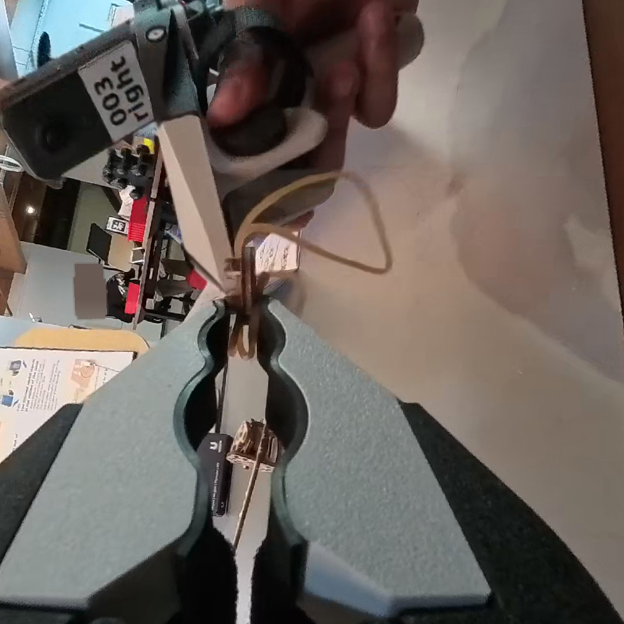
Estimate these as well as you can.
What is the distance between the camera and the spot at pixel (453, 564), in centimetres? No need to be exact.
7 centimetres
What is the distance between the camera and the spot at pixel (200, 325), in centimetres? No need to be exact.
12 centimetres
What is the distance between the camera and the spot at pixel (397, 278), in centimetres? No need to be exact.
31 centimetres
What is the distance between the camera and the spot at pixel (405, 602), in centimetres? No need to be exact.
6 centimetres
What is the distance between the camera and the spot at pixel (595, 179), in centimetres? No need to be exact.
19 centimetres
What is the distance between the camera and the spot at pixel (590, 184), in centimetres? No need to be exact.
20 centimetres
